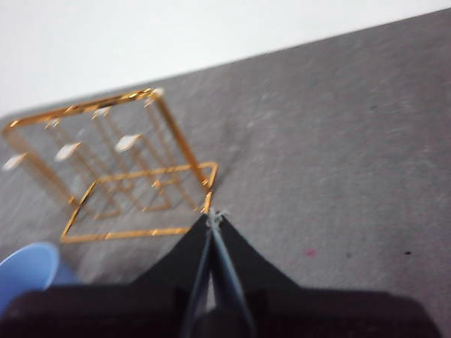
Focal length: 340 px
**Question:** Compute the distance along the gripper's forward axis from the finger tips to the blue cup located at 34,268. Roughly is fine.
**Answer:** 18 centimetres

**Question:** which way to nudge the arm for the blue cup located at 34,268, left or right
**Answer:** left

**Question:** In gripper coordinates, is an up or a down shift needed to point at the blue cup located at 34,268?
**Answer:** down

